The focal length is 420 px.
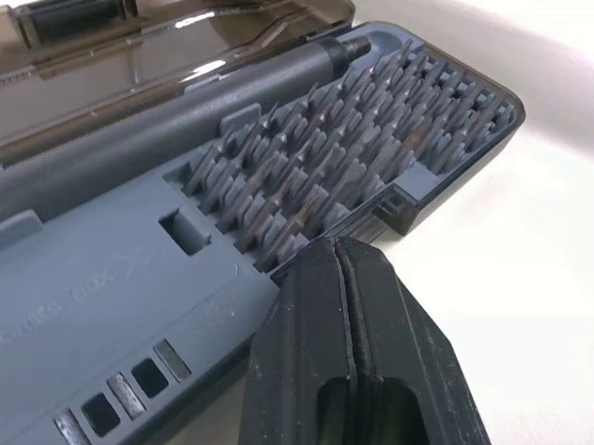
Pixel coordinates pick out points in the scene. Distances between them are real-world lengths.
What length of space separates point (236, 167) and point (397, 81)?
0.265 ft

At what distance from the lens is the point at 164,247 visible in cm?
11.6

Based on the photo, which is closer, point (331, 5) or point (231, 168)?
point (231, 168)

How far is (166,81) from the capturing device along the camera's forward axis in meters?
0.145

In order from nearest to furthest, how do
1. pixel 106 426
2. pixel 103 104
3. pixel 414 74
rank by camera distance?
pixel 106 426 → pixel 103 104 → pixel 414 74

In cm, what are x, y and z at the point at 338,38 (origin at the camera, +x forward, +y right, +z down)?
(18.9, 1.9, -8.3)

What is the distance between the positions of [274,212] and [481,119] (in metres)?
0.076

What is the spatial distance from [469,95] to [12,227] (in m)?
0.152

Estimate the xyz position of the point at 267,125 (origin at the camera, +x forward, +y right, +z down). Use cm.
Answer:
(14.9, -1.1, -3.4)

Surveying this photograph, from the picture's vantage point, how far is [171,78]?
0.480 ft

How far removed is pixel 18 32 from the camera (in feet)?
0.483

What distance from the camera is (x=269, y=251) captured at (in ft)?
0.380

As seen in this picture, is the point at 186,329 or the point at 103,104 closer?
the point at 186,329

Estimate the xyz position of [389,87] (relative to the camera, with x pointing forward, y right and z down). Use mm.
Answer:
(168, 37, -54)

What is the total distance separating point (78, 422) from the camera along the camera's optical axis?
0.262 ft

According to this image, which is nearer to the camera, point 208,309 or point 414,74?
point 208,309

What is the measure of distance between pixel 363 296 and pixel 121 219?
0.264ft

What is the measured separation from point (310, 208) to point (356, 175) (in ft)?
0.058

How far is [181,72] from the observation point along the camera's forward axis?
5.87 inches

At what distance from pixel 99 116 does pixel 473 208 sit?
0.122 m

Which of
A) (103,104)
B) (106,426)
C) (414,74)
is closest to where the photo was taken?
(106,426)

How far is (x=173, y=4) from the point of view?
0.173 m

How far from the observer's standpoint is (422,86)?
165 millimetres
